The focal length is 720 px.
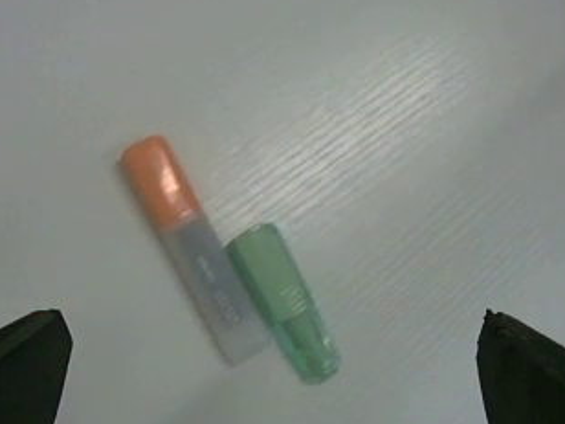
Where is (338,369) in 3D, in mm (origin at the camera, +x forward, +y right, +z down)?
(365, 29, 81)

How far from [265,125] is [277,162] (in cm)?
2.0

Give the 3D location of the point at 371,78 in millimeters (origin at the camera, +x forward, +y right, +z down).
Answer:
(386, 48, -71)

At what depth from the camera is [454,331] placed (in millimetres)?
380

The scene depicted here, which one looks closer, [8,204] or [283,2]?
[8,204]

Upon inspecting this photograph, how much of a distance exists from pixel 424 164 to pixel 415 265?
5.5 cm

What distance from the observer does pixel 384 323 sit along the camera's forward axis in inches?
14.70

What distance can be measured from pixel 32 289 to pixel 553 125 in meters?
0.291

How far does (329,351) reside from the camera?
0.363m

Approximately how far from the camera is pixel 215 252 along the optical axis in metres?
0.354

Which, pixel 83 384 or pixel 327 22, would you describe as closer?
pixel 83 384

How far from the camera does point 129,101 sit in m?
0.363

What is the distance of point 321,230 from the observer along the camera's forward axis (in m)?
0.373

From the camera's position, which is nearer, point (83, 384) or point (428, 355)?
point (83, 384)

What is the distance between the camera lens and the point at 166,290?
35.6 centimetres

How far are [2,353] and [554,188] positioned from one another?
345mm

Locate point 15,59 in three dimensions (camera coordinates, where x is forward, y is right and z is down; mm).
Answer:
(355, -130, -74)

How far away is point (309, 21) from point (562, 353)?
299 millimetres

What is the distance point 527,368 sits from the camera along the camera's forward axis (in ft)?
0.375

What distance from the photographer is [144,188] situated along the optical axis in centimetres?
34.7
